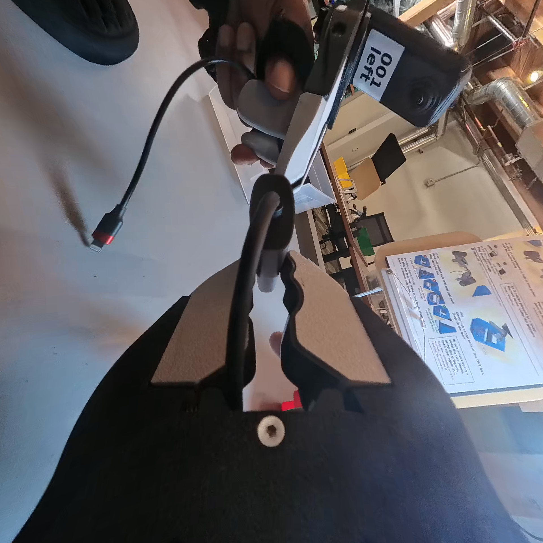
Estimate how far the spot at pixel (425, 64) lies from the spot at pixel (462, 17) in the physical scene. about 191.7 in
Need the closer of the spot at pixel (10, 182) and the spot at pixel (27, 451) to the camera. the spot at pixel (27, 451)
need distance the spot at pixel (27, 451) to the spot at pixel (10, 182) about 5.2 in
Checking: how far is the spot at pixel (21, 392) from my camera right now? about 4.1 in
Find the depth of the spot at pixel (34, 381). about 4.2 in
